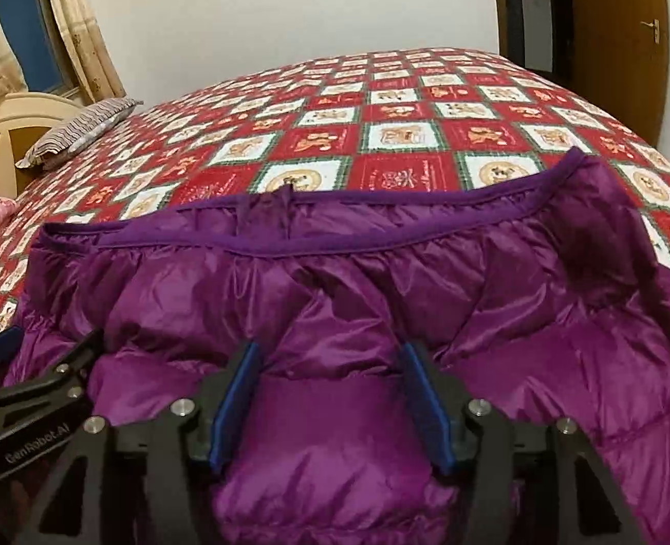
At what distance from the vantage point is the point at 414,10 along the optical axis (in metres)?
1.382

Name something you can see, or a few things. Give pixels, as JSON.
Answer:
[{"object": "brown door", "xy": [634, 19]}]

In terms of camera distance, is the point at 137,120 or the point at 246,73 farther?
the point at 246,73

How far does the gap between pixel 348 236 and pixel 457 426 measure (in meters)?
0.087

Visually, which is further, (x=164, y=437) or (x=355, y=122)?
(x=355, y=122)

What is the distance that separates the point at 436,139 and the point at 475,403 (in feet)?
0.985

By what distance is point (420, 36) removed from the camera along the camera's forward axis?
1499mm

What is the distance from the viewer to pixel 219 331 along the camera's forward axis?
0.124 meters

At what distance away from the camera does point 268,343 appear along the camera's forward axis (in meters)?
0.123

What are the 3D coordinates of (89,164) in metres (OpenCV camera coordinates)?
(-0.680, -0.298, 0.639)

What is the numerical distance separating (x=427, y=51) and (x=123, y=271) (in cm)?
105.4

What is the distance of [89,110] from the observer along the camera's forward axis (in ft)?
3.206

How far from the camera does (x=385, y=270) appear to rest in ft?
0.412

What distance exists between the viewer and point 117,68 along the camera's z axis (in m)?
1.336

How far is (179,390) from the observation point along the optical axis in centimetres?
10.6

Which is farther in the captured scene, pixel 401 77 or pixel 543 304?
pixel 401 77

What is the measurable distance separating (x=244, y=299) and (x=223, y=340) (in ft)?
0.064

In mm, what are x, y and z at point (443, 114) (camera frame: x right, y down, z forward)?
(145, -207, 362)
